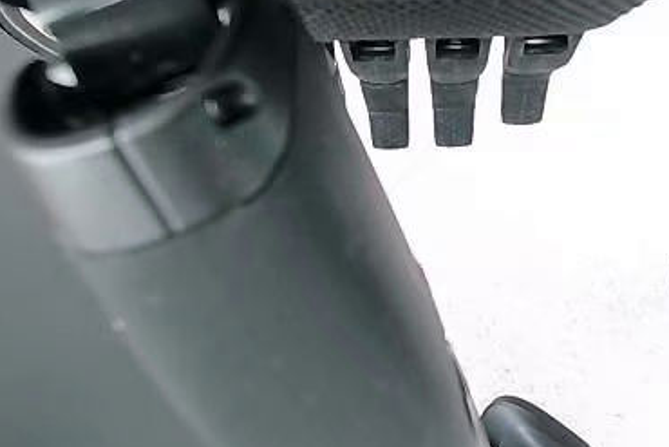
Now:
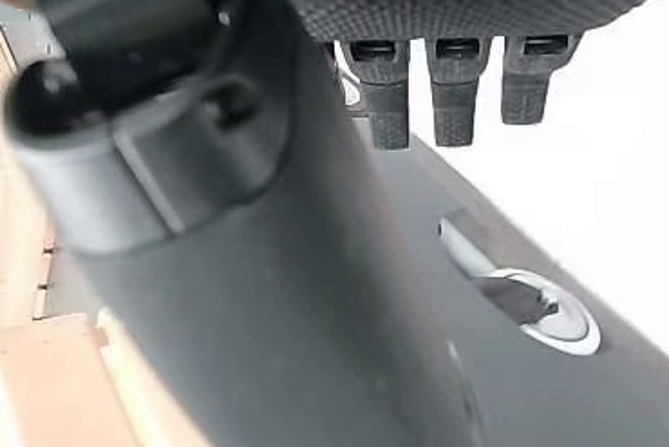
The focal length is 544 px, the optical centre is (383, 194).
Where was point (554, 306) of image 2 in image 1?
hidden
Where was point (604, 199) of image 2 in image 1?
hidden
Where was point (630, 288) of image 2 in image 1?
hidden
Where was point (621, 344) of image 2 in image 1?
hidden
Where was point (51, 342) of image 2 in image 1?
out of view
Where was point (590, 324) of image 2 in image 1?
hidden
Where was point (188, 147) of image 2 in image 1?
on the gripper
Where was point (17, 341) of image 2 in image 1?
out of view
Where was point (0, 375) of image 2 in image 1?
out of view
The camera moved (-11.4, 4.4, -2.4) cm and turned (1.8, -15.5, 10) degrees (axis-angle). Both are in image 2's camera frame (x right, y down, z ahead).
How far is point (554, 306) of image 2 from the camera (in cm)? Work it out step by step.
Match in image 1: hidden, so can't triangulate
Depth ≈ 55.6 cm
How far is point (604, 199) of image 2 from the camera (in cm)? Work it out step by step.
Match in image 1: hidden, so can't triangulate
Depth ≈ 57.6 cm
